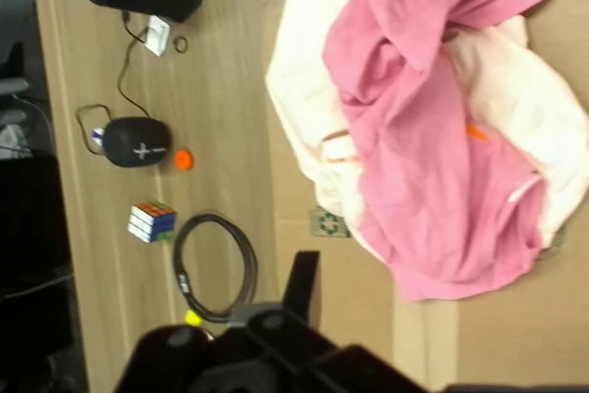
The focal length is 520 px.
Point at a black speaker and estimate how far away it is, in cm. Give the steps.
Pixel: (136, 142)
Opposite edges: (136, 116), (136, 167)
Span in pixels = 167 − 116 = 51 px
Real span ≈ 9.4 cm
Distance from the camera = focal length × real span / span in pixels = 520 × 9.4 / 51 = 95.8 cm
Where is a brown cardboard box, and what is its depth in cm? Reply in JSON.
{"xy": [533, 345], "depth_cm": 45.5}
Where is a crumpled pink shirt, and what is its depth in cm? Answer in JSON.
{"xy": [426, 187], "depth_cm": 41.1}
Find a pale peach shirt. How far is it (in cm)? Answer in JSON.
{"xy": [536, 98], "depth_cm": 40.4}
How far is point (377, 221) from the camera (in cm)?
44.3
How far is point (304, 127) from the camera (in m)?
0.465
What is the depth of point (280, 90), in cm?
50.2
